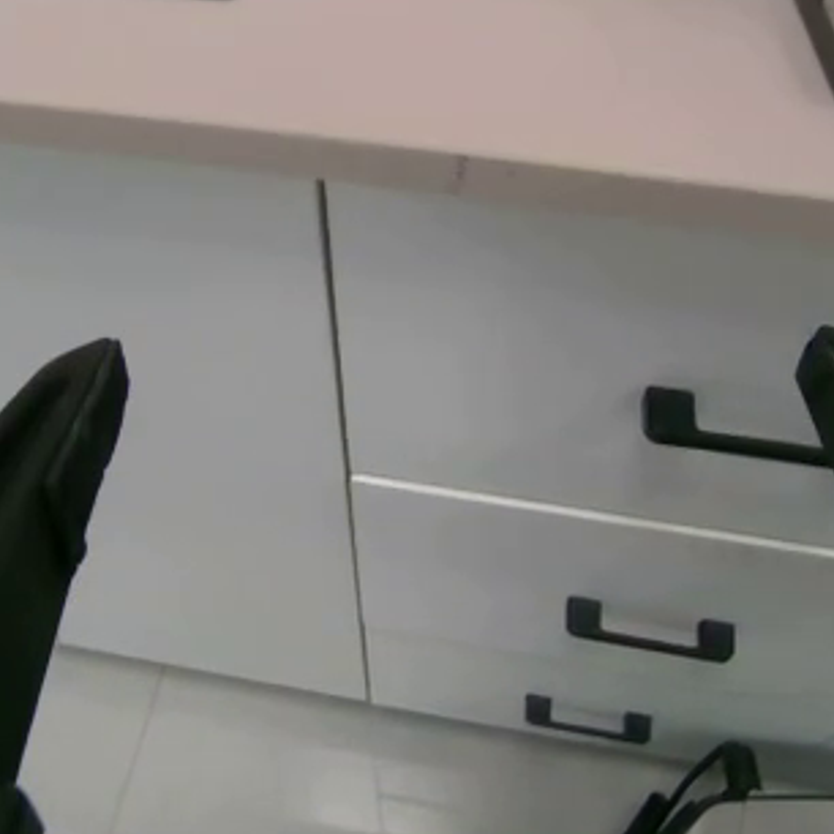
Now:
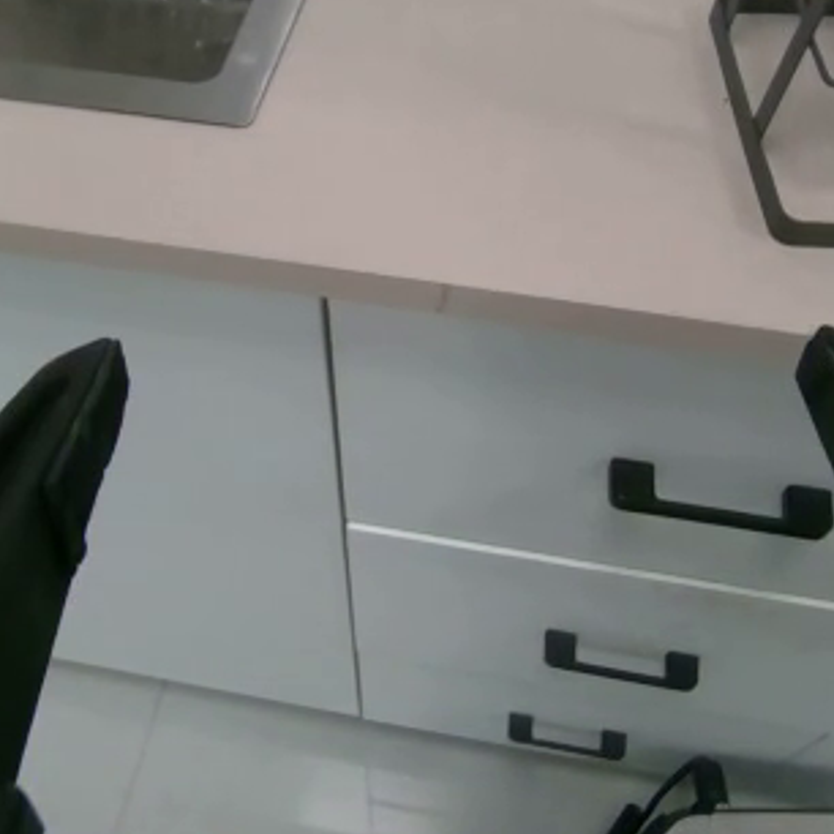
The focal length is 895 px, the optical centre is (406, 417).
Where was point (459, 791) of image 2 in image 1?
[473, 783]
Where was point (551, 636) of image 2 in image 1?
[574, 604]
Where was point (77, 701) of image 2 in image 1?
[73, 688]
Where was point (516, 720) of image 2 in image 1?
[533, 703]
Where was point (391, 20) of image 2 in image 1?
out of view
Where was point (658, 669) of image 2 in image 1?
[690, 639]
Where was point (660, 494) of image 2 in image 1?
[702, 426]
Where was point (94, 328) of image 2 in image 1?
[64, 235]
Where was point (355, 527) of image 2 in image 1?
[361, 479]
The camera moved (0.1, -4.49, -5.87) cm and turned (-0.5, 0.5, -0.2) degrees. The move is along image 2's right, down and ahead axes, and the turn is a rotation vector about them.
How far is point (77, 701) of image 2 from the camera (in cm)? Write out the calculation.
In image 1: (73, 688)
Lens distortion: small
Corrected for the turn = (73, 688) rotated by (0.5, -0.5, 0.2) degrees = (64, 679)
Disparity in y = 679 - 701 = -22 px
Pixels from centre = 679 - 417 = 262 px
Depth = (focal length × move down - pixels from centre × move ahead) / disparity = (895 × (-4.49) - 262 × (-5.87)) / (-22) = (-4018.55 - (-1537.94)) / (-22) = -2480.61 / (-22) = 112.8 cm
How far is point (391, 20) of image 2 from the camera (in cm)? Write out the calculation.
In image 1: out of view, so can't triangulate
Depth ≈ 51.1 cm
